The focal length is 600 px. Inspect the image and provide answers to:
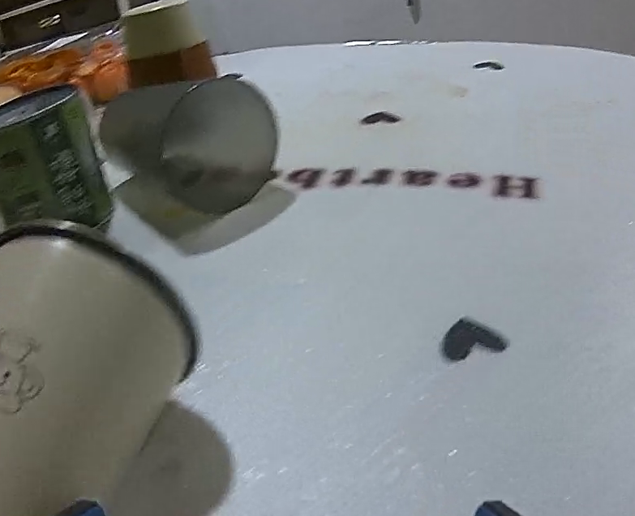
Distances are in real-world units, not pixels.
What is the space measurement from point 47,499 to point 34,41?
1.306 meters

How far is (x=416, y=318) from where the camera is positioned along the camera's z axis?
24.2 cm

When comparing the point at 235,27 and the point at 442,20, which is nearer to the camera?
the point at 442,20

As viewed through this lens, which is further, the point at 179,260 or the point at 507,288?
the point at 179,260

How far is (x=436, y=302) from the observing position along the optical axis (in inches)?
9.77

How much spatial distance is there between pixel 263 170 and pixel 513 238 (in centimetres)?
14.8

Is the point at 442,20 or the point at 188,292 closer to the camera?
the point at 188,292

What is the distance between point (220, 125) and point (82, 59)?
14.77 inches

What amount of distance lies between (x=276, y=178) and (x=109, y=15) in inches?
38.08

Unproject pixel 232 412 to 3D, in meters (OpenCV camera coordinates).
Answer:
(-0.031, 0.055, 0.210)

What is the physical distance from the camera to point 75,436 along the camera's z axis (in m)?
0.143

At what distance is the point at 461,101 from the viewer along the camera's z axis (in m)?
0.458

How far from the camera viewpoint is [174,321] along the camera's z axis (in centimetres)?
16.7

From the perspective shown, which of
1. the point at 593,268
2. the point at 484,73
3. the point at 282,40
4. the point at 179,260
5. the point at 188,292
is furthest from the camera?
the point at 282,40

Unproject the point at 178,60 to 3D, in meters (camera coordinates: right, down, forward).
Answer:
(-0.105, -0.156, 0.442)

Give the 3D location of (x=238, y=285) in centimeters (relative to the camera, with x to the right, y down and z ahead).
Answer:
(-3.7, 1.3, 27.7)

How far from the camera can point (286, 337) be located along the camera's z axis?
24.2 cm

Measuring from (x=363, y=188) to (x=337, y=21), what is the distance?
1010 millimetres

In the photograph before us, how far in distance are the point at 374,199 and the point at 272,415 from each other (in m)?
0.161

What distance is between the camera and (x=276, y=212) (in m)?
0.334

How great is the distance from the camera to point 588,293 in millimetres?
242

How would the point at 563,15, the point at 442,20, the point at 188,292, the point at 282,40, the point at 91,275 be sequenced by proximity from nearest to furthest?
1. the point at 91,275
2. the point at 188,292
3. the point at 563,15
4. the point at 442,20
5. the point at 282,40

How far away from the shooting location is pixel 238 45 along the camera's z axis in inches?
51.98
